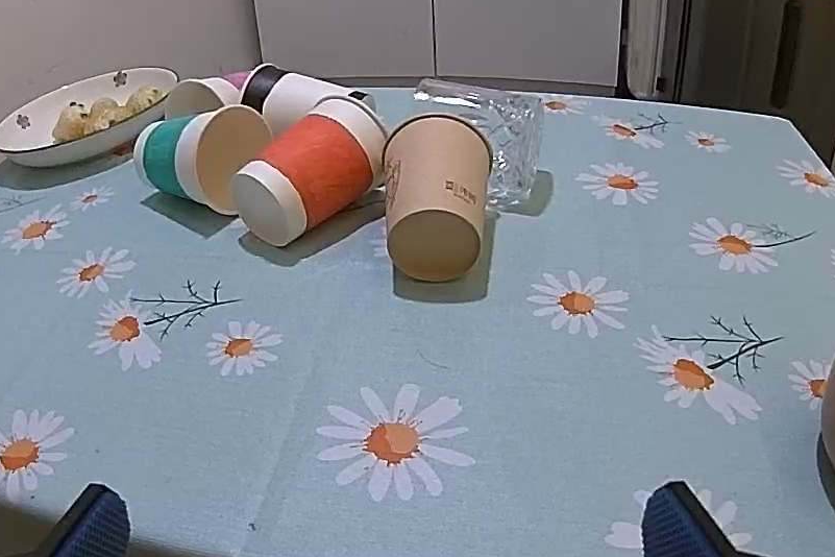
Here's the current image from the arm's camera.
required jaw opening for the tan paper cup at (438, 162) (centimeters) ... 5.5
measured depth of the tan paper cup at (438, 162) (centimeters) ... 35.2
